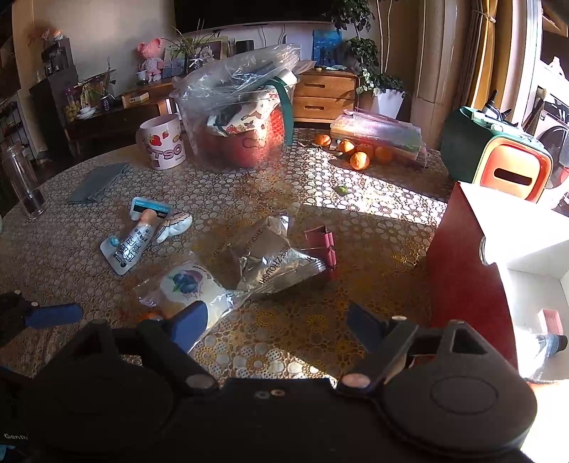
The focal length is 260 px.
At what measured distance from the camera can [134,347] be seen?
0.08m

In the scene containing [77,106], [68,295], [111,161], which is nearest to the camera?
[68,295]

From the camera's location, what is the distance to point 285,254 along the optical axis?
0.802ft

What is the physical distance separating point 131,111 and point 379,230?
200.2 cm

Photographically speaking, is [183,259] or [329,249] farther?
[183,259]

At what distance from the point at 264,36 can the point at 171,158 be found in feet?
5.34

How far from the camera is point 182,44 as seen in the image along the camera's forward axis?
4.717ft

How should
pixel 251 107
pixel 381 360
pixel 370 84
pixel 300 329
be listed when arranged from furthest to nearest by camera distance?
pixel 370 84
pixel 251 107
pixel 300 329
pixel 381 360

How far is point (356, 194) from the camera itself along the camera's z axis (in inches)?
15.25

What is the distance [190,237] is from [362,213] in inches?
9.25

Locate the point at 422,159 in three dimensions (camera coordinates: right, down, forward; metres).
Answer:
(0.280, -0.163, 0.446)

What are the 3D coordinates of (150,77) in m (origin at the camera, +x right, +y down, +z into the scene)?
(-1.013, -1.303, 1.615)

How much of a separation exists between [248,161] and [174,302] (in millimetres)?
299

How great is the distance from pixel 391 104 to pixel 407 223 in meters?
1.44

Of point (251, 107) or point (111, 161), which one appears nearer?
point (251, 107)

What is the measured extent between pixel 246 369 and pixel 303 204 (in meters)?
0.24

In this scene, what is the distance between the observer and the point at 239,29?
1.41 meters

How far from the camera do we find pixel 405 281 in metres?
0.27

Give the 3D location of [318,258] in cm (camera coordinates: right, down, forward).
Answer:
(3.9, 1.5, 25.5)

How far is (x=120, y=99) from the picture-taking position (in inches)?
64.61

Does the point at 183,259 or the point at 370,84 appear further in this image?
the point at 370,84

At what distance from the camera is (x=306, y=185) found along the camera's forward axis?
0.41 metres

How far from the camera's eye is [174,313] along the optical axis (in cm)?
20.6
